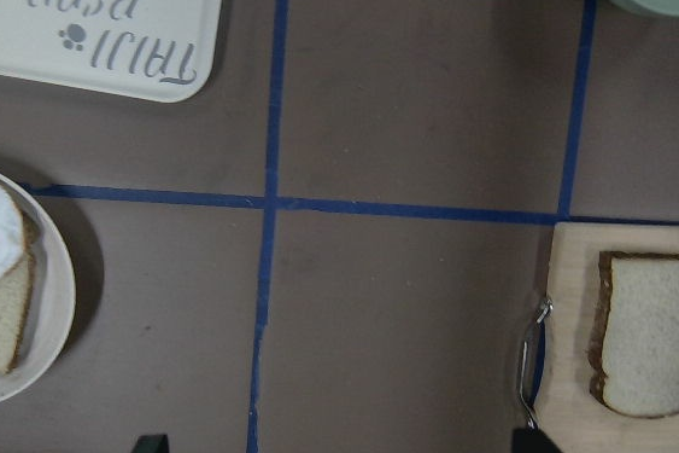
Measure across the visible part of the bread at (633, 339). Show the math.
Physical size ≈ 13.4 cm
Edges: (633, 254), (633, 416)
Size in pixels = 416 - 254 = 162 px
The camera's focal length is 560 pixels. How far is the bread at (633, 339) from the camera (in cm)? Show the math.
Depth = focal length · physical size / size in pixels = 560 · 13.4 / 162 = 46.3 cm
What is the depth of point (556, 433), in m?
0.471
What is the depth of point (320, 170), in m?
0.447
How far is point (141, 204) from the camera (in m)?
0.448
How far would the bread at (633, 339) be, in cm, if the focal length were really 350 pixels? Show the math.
Depth = focal length · physical size / size in pixels = 350 · 13.4 / 162 = 29.0 cm
